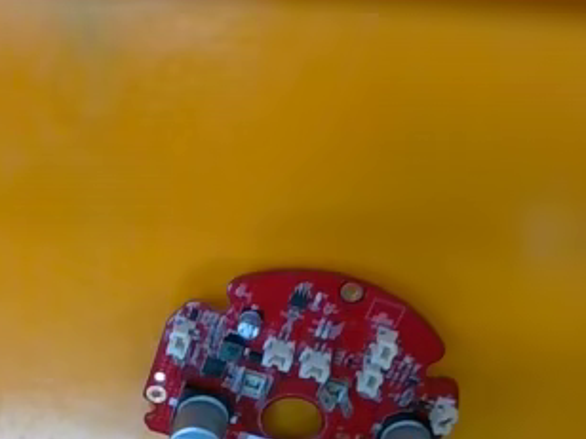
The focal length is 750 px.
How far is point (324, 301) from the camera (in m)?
0.211
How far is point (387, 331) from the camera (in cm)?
21.3
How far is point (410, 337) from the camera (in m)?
0.216
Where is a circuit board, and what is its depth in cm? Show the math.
Location: (362, 360)
Edge pixels: (145, 388), (455, 388)
Apparent size = 455 - 145 = 310 px
Real size ~ 9.3 cm
Distance = focal length * real size / apparent size = 750 * 9.3 / 310 = 22.5 cm
